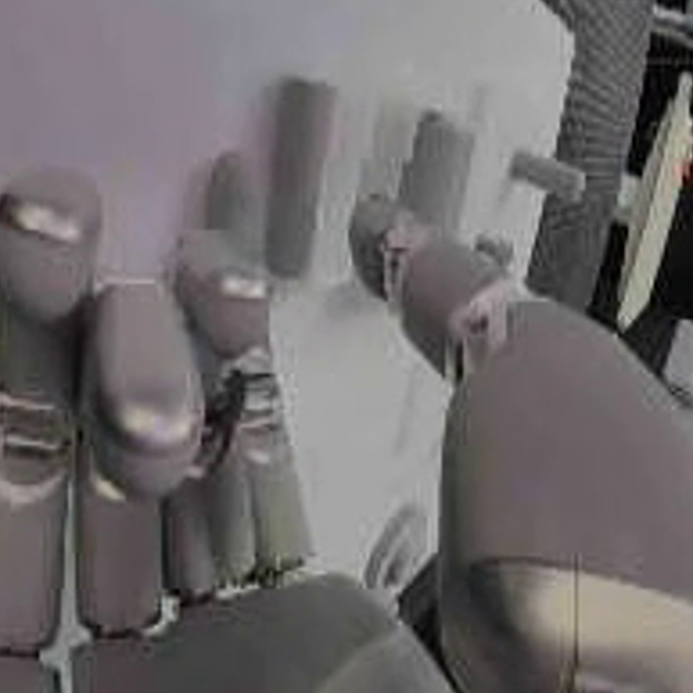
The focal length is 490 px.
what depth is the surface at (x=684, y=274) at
~2010 millimeters
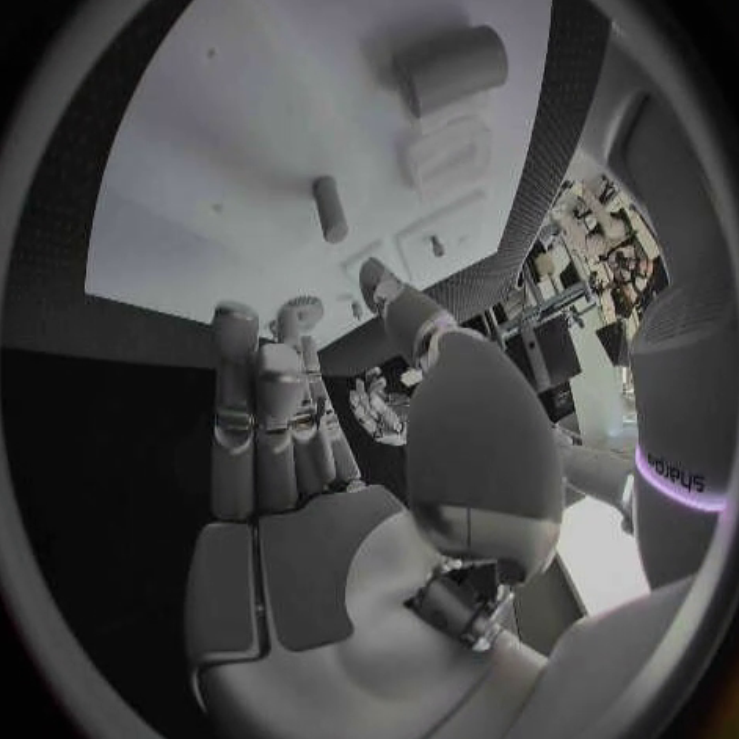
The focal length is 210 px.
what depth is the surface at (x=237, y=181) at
~100 millimeters
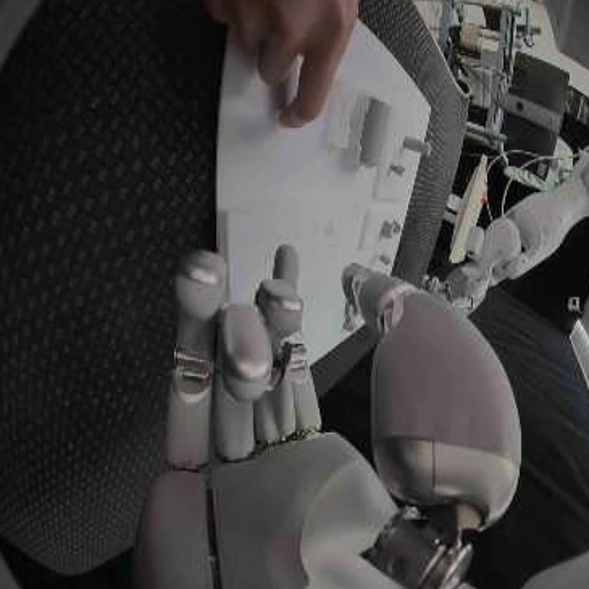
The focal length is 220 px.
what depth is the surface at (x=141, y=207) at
~126 millimeters
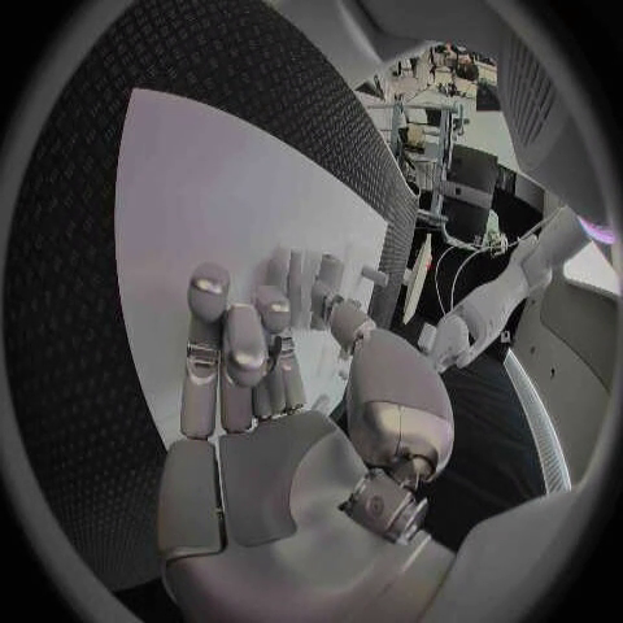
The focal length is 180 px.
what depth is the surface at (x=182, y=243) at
~84 millimeters
